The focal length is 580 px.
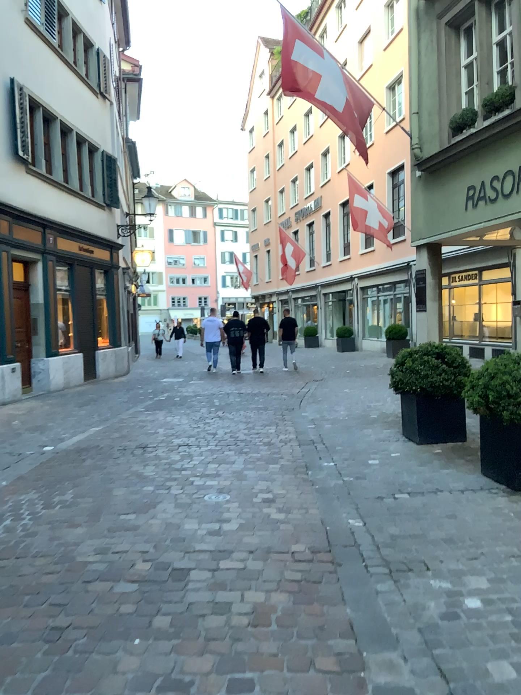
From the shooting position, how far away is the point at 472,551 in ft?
10.4

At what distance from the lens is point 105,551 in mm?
3211

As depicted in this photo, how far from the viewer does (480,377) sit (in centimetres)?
444

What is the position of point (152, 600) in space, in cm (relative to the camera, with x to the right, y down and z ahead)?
(-49, 118, 263)

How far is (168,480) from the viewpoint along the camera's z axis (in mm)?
4566

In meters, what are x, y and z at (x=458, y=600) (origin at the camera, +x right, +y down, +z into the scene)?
(0.91, 1.19, 2.64)

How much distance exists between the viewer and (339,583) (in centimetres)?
284

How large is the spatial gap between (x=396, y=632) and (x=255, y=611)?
606 millimetres

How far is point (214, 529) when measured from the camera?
3.52 metres

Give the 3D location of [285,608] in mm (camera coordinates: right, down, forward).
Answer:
(114, 1196, 2582)

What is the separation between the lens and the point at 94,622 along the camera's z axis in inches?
96.0

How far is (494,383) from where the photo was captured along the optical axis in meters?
4.13

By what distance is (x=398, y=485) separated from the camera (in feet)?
14.5

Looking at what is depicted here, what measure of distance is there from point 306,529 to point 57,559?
1.45 m
